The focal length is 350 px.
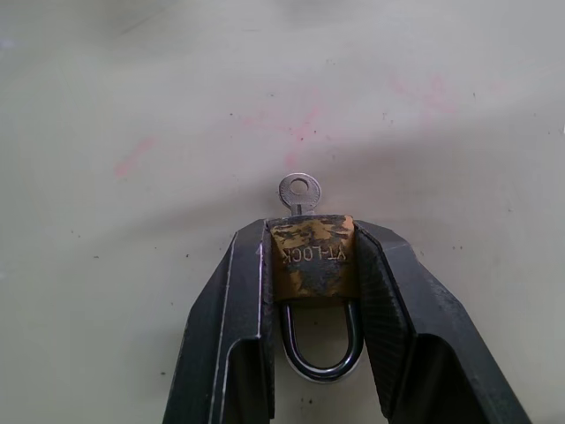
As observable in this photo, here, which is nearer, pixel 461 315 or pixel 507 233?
pixel 461 315

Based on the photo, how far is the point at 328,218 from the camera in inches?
3.72

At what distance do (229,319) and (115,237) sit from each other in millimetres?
61

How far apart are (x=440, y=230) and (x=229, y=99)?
83 millimetres

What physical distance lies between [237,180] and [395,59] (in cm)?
7.5

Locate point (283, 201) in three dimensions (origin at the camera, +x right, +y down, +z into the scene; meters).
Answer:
(0.002, -0.003, 0.102)

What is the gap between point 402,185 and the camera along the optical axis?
11.3 centimetres

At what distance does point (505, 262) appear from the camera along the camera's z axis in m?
0.104

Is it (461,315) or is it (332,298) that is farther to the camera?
(332,298)

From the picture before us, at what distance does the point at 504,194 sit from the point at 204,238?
9.7 cm

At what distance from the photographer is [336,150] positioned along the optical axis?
0.117 m

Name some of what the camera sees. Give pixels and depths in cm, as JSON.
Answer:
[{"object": "brass padlock", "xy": [312, 257], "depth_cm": 9.0}]

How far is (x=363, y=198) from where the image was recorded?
11.1 centimetres

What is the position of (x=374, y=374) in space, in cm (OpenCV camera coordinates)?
(2.1, 3.5, 7.5)

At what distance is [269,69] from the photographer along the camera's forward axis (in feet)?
0.416

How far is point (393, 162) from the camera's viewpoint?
11.6cm

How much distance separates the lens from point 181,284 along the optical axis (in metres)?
0.102
